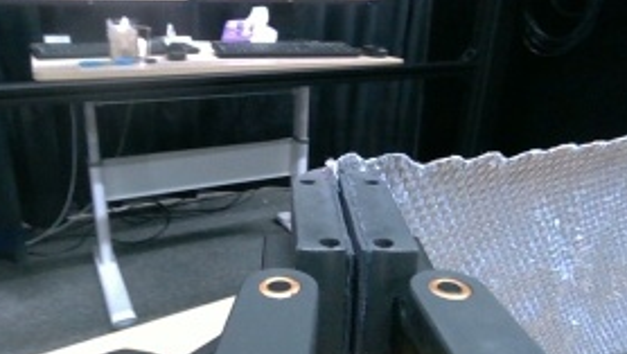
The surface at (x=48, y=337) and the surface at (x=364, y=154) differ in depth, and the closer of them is the surface at (x=48, y=337).
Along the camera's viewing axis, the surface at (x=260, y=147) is 1.75 m out.
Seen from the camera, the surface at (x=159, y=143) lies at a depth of 1.89 m.
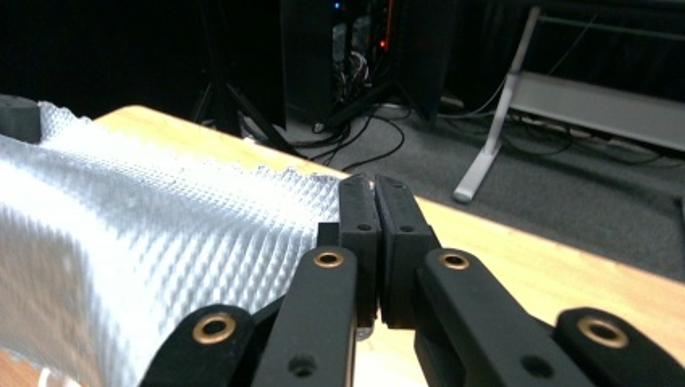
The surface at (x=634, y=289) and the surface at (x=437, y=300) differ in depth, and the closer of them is the surface at (x=437, y=300).
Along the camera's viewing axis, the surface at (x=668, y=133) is 1.12 m out.
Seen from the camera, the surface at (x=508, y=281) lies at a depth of 0.29 m.
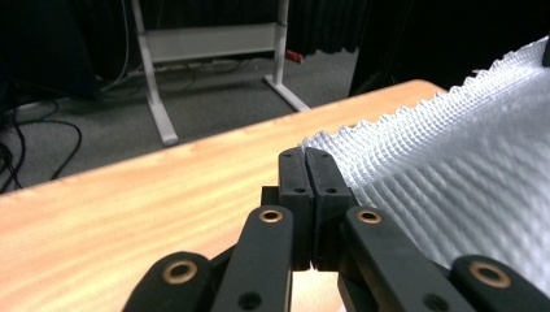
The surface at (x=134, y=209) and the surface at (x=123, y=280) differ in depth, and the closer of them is the surface at (x=123, y=280).
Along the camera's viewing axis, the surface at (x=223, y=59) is 1.88 m out.
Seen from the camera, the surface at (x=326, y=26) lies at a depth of 2.10 m.
